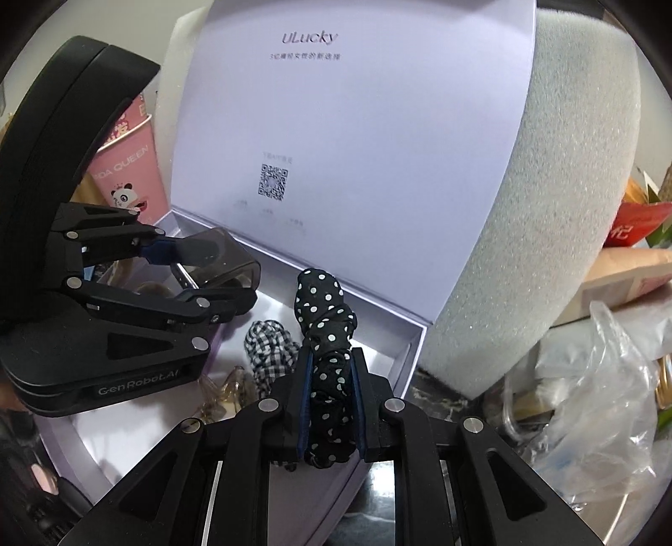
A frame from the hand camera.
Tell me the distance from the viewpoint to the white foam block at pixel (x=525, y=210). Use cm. ~8.9 cm
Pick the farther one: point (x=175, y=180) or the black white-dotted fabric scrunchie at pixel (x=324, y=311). Point (x=175, y=180)
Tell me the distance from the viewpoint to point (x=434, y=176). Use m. ~0.102 m
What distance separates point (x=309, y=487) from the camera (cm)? ~12.8 cm
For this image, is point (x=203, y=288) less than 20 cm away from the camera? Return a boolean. True
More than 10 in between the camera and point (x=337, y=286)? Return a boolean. False
